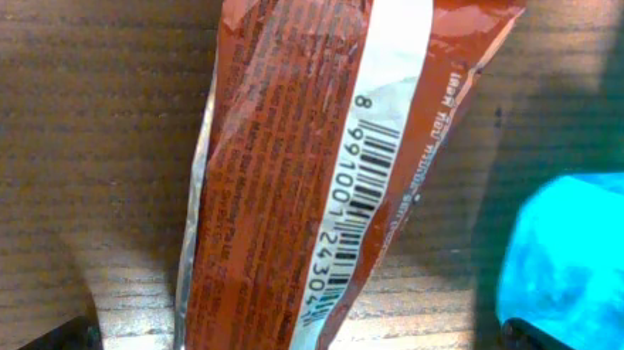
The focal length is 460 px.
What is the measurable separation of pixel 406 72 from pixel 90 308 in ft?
0.25

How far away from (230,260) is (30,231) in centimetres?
4.6

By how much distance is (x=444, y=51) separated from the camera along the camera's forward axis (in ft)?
0.23

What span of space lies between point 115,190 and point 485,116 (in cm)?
7.8

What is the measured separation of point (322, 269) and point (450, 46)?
0.04 m

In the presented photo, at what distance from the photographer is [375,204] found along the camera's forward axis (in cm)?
7.0

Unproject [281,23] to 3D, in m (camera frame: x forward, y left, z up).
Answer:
(0.065, 0.004, 0.021)

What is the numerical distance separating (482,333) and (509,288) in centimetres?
1.9

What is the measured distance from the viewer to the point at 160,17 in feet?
0.27

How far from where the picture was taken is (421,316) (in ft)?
0.36

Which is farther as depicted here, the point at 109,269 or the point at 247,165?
the point at 109,269

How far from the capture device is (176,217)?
92 millimetres

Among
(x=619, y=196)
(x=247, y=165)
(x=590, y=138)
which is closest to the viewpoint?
(x=247, y=165)

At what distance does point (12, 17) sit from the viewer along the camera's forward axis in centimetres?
7.7

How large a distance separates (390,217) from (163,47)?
5.1cm

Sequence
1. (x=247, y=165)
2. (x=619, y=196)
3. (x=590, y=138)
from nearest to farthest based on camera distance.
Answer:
1. (x=247, y=165)
2. (x=619, y=196)
3. (x=590, y=138)

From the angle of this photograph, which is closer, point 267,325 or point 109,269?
point 267,325

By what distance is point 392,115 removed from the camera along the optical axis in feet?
0.22

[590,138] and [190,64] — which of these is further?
[590,138]

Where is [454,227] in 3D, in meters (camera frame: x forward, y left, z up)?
(0.105, -0.032, -0.012)

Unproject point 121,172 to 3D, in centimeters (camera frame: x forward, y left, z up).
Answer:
(8.7, 3.7, 0.1)

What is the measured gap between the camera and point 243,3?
65mm

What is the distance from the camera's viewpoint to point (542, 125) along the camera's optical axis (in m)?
0.10
